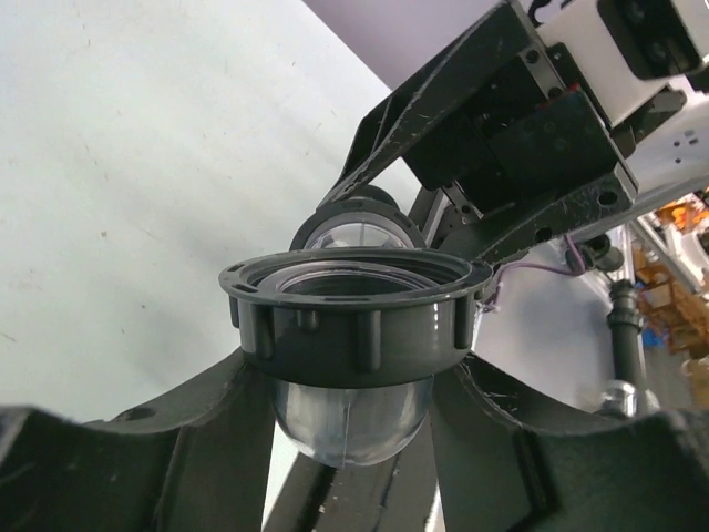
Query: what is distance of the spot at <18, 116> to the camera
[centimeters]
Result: about 35.9 cm
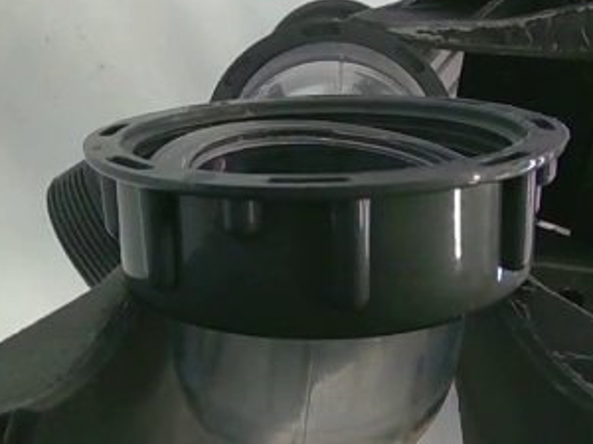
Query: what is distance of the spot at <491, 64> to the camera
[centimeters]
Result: about 26.2 cm
